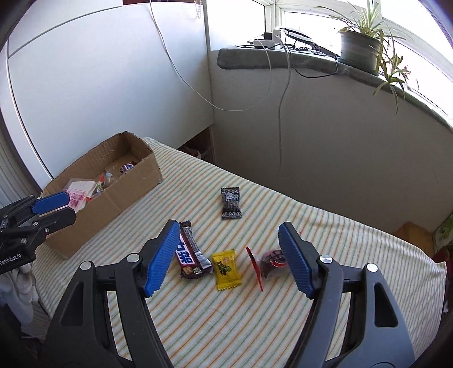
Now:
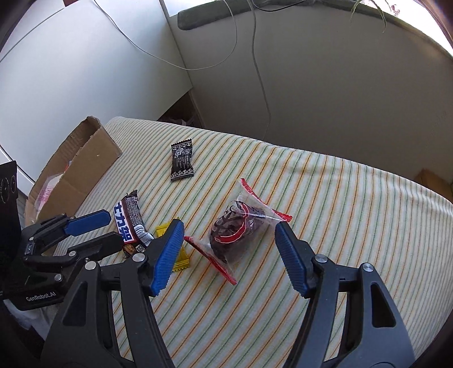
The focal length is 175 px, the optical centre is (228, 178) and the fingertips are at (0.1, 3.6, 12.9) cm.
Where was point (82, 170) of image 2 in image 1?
[126, 188]
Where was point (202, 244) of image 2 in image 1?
[249, 270]
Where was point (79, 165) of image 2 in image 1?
[125, 183]
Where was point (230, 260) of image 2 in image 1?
[270, 278]
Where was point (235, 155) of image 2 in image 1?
[273, 207]
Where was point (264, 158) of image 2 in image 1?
[293, 212]
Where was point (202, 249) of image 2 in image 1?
[251, 273]
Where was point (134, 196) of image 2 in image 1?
[189, 226]
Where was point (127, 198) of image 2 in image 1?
[184, 228]
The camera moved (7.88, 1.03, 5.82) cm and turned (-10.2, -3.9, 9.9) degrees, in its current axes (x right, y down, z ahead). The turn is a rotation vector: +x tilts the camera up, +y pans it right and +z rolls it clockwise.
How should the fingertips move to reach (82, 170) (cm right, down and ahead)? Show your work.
Match in image 1: (126, 188)
Lens distortion: too large to triangulate
Depth: about 19.7 cm
Right of the camera: about -22.2 cm
Down from the camera: about -1.3 cm
From the fingertips = (right, down, depth) - fingertips = (-22.2, -1.3, 19.7) - (0.1, 3.6, 12.9) = (-22.3, -4.9, 6.8) cm
Between the fingers? no
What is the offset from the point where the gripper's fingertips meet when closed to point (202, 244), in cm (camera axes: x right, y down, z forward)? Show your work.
Match in image 1: (249, 270)
Lens distortion: too large to triangulate
Depth: about 12.5 cm
Right of the camera: about -2.0 cm
Down from the camera: about 5.0 cm
From the fingertips = (right, down, depth) - fingertips = (-2.0, 5.0, 12.5) - (0.1, 3.6, 12.9) = (-2.1, 1.4, -0.4) cm
Between the fingers? maybe
